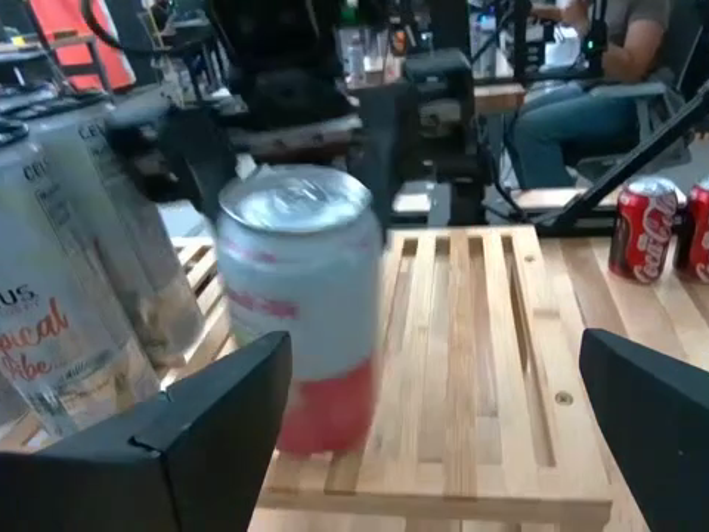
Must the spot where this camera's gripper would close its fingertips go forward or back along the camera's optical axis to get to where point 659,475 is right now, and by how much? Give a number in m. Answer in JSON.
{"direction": "back", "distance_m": 0.032}

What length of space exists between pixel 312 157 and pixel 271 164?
0.022m

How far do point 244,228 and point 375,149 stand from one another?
0.071 metres

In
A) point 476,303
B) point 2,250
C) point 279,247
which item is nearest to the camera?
point 279,247

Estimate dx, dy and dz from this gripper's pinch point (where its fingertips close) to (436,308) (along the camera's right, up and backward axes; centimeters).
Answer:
(3.7, -0.9, -21.7)

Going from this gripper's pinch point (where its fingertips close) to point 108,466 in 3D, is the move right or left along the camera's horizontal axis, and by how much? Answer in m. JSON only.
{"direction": "left", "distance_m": 0.046}

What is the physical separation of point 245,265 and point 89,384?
11.6 cm

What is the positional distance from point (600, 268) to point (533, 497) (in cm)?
50.5

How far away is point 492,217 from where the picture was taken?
0.739m

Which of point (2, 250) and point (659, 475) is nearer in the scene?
point (659, 475)

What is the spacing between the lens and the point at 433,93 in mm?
239

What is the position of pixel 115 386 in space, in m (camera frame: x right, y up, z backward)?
(-0.116, -0.059, -0.244)

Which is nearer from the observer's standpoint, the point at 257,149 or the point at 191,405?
the point at 191,405

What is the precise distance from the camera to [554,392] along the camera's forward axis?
24.3cm

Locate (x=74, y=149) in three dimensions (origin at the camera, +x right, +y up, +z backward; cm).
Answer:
(-13.4, 5.6, -24.3)

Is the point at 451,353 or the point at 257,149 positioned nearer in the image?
the point at 257,149

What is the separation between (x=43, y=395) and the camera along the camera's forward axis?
0.233m

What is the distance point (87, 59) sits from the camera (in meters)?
4.709

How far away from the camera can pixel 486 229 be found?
0.407 m

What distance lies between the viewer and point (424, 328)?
30.7 cm

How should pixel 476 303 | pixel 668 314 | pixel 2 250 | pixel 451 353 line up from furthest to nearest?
pixel 668 314 > pixel 476 303 > pixel 451 353 > pixel 2 250

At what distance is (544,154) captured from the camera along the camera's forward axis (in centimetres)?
180.4

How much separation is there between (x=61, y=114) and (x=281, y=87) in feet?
0.357

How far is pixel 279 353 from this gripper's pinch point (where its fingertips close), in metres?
0.036

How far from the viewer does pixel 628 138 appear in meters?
1.691

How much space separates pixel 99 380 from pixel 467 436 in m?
0.179

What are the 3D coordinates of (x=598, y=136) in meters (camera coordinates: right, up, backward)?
(0.911, 0.482, -1.704)
